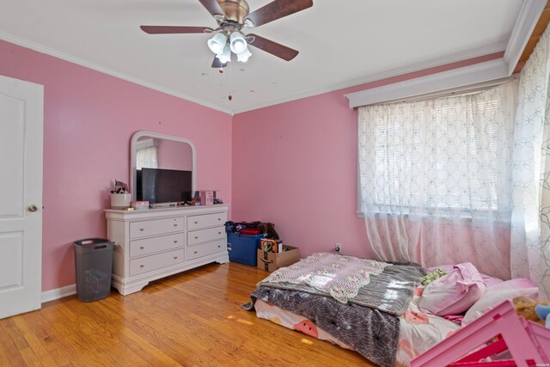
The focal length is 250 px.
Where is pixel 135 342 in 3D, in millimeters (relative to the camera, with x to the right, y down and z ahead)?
(-1052, 1198, 1854)

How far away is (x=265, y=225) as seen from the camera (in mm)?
3881

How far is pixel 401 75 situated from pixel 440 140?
92 centimetres

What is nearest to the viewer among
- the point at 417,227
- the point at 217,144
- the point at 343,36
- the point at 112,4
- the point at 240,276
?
the point at 112,4

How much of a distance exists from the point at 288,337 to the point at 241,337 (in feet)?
1.23

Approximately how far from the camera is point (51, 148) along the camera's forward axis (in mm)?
2561

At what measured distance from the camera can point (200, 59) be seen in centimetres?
272

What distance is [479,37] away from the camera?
2301 millimetres

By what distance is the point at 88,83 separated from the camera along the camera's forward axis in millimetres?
2805

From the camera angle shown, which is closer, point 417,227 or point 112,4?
point 112,4

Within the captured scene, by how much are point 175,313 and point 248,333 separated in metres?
0.77

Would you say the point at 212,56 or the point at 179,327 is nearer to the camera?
the point at 179,327

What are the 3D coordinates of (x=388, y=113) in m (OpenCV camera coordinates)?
(1.37, -0.84, 2.97)

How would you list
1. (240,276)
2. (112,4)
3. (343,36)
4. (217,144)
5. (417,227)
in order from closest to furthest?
(112,4)
(343,36)
(417,227)
(240,276)
(217,144)

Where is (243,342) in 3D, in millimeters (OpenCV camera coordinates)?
(-239, 1211, 1875)

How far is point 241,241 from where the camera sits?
12.5ft

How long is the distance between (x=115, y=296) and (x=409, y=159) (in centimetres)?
359

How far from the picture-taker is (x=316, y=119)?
11.8 feet

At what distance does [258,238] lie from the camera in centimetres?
370

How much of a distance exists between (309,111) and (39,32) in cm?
303

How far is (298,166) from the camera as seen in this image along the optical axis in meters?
3.78

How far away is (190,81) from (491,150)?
3518 millimetres
